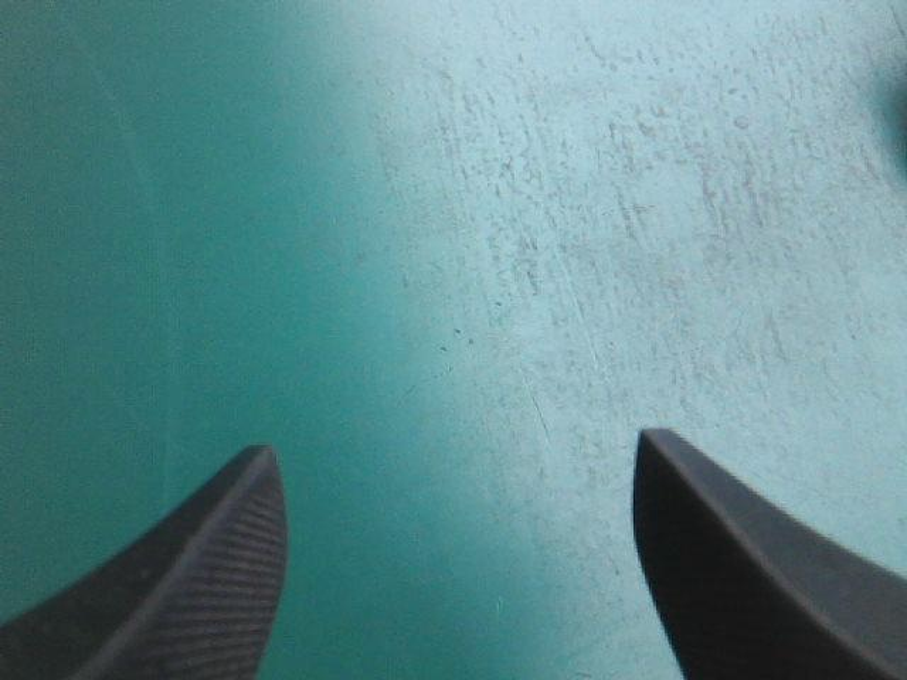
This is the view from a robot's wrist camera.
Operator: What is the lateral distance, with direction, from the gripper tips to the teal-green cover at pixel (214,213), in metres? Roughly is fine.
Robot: Maybe 0.15 m to the left.
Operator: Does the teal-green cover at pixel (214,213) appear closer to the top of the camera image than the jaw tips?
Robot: Yes.
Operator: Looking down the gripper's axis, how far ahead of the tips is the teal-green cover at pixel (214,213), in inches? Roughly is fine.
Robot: Estimated 14 in.
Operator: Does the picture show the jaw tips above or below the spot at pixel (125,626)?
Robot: The jaw tips appear above the spot at pixel (125,626) in the picture.
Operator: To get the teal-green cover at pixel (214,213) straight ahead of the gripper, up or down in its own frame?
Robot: It's down.
